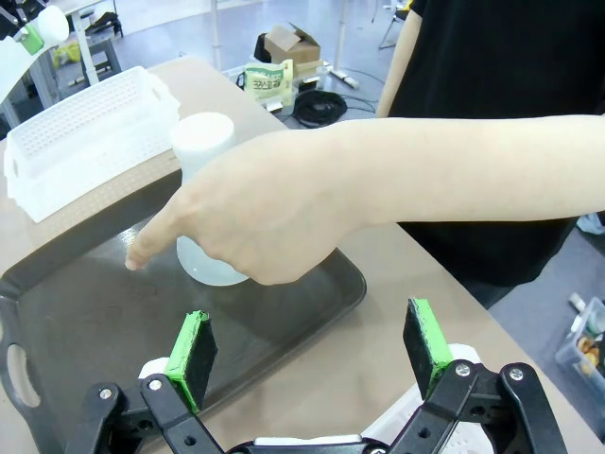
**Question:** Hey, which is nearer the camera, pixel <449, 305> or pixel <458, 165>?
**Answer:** pixel <458, 165>

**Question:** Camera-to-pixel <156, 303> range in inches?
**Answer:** 13.6 in

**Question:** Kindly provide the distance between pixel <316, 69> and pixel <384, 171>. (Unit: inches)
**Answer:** 81.1 in

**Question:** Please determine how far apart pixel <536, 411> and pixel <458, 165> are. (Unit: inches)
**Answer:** 5.1 in

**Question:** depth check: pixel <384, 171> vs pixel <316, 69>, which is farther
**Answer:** pixel <316, 69>

